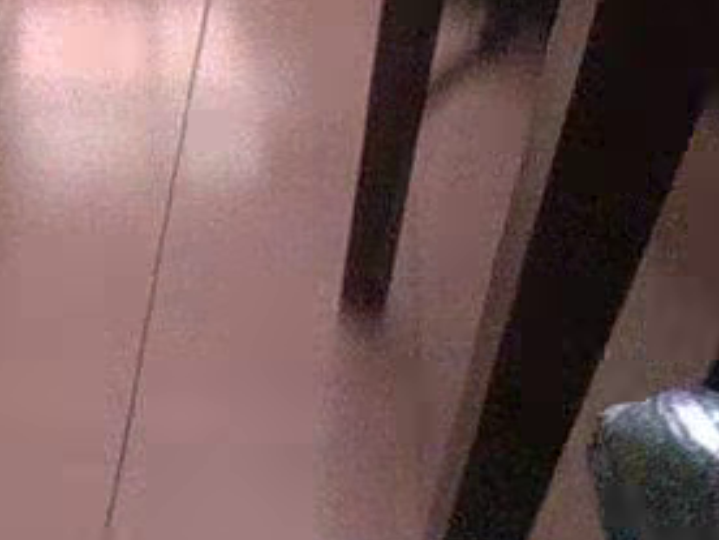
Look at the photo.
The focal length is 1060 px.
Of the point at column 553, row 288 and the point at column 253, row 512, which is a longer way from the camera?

The point at column 253, row 512

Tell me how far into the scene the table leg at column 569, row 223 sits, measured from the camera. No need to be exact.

~590mm

